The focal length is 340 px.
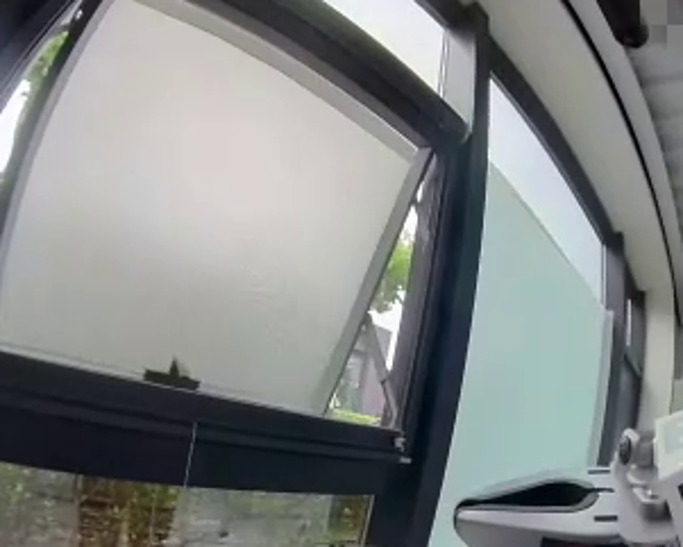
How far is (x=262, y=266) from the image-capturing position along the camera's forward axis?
76.7 cm

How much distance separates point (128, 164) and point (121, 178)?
2.9 centimetres

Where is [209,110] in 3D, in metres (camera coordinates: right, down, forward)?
(-0.256, -0.339, 0.681)

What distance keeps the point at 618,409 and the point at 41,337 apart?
2526 mm

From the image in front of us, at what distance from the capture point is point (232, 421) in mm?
419

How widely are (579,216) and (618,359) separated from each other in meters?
0.861

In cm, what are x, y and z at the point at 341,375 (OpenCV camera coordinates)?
(0.0, 25.4, 83.6)

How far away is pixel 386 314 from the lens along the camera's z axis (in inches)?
32.91

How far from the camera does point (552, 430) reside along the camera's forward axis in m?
1.225

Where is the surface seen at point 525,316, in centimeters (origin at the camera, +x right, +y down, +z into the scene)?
(64.4, 12.3, 113.0)

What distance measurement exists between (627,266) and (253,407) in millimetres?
2693

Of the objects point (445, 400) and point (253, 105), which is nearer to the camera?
point (445, 400)

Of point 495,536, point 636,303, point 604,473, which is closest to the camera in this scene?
point 495,536

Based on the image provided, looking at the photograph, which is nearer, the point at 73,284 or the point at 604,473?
the point at 604,473

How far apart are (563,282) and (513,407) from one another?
67.4 centimetres

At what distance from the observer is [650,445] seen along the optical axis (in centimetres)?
14.5

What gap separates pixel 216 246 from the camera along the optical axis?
714 mm

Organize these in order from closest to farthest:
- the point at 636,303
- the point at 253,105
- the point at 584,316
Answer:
the point at 253,105, the point at 584,316, the point at 636,303

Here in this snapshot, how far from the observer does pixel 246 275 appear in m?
0.750

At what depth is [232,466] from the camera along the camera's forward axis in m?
0.405

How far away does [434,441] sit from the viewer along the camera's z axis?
0.593 metres

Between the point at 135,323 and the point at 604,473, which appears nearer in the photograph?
the point at 604,473

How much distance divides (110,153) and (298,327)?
1.792 ft
